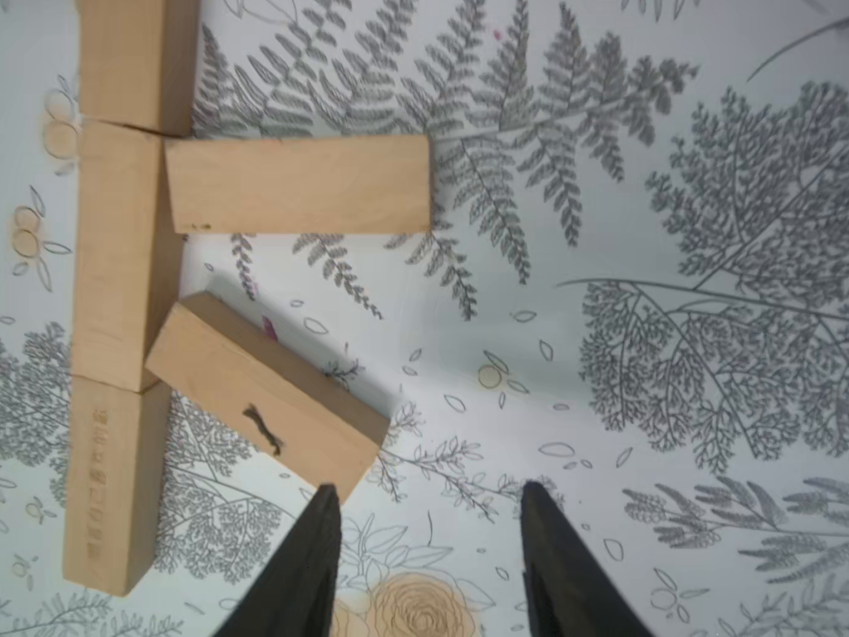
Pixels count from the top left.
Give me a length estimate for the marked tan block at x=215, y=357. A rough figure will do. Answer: About 3 inches
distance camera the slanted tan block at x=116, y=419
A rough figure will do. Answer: About 5 inches
